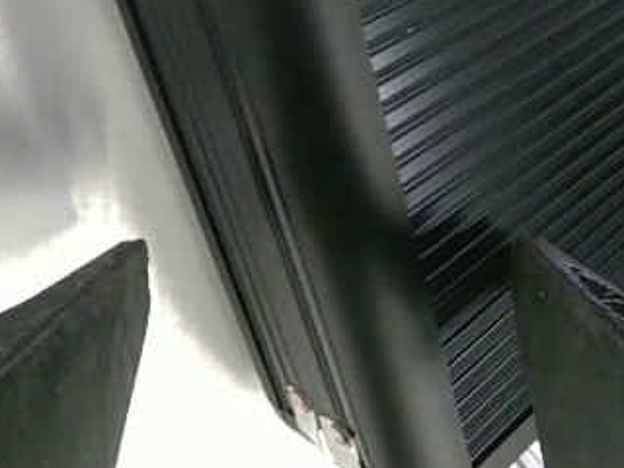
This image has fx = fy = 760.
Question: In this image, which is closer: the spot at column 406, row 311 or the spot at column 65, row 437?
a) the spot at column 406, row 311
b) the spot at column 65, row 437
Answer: b

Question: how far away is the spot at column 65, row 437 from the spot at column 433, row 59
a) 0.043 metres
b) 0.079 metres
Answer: b

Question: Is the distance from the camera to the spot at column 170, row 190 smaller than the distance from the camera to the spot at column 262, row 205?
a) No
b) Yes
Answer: a

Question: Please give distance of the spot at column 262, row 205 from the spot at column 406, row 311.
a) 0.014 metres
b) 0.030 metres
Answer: b

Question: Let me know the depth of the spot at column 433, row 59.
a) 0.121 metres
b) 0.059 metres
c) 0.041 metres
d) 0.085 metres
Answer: a

